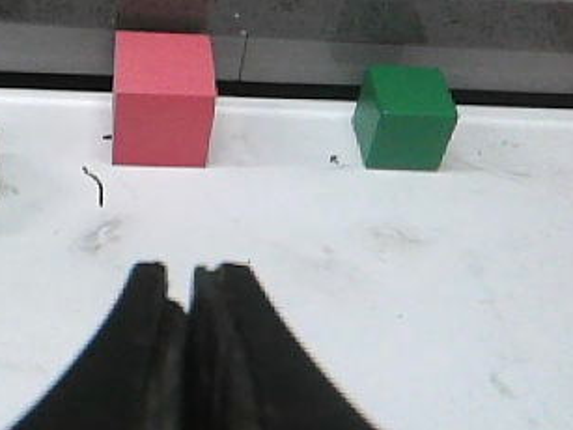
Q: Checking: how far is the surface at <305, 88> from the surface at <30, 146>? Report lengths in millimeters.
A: About 194 millimeters
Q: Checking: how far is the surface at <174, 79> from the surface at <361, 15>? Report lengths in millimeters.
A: About 134 millimeters
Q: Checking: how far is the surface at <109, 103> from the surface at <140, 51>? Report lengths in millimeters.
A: About 67 millimeters
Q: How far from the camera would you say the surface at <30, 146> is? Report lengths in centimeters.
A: About 55.5 centimeters
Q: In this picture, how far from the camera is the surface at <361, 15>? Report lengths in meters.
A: About 0.582 meters
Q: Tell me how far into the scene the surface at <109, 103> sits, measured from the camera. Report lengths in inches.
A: About 23.5 inches
